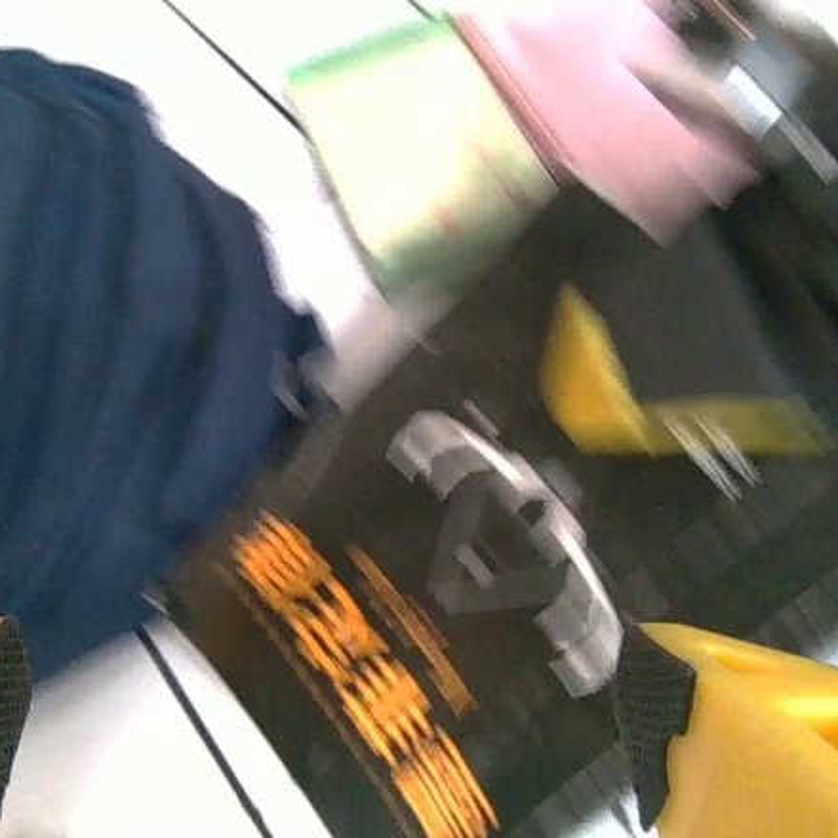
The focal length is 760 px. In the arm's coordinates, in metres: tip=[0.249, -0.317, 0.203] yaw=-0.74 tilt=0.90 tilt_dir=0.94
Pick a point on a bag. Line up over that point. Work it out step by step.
Bag: at (0, 332)
Where the gripper would land: (384, 702)
Gap right in the image ≈ -0.131 m
Gap up in the image ≈ 0.123 m
Image right, in the arm's axes = (cos(yaw), sin(yaw)) = (cos(-0.74), sin(-0.74)) = (0.738, -0.674)
Image up, in the arm's axes = (-sin(yaw), cos(yaw)) = (0.674, 0.738)
Move = gap right · image right + gap up · image up = -0.131 · (0.738, -0.674) + 0.123 · (0.674, 0.738) = (-0.014, 0.179) m
Goal = tip + move = (0.249, -0.317) + (-0.014, 0.179) = (0.235, -0.138) m
Distance to move = √((-0.014)² + 0.179²) = 0.180 m
Lined up before the move (within 0.02 m)? 0.180 ≥ 0.02, so no
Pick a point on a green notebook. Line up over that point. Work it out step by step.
Green notebook: at (437, 179)
Where the gripper would land: (384, 702)
Gap right in the image ≈ 0.032 m
Gap up in the image ≈ 0.220 m
Image right, in the arm's axes = (cos(yaw), sin(yaw)) = (cos(-0.74), sin(-0.74)) = (0.738, -0.674)
Image up, in the arm's axes = (-sin(yaw), cos(yaw)) = (0.674, 0.738)
Move = gap right · image right + gap up · image up = 0.032 · (0.738, -0.674) + 0.220 · (0.674, 0.738) = (0.172, 0.141) m
Goal = tip + move = (0.249, -0.317) + (0.172, 0.141) = (0.421, -0.176) m
Distance to move = √(0.172² + 0.141²) = 0.222 m
Lined up before the move (within 0.02 m)? 0.222 ≥ 0.02, so no
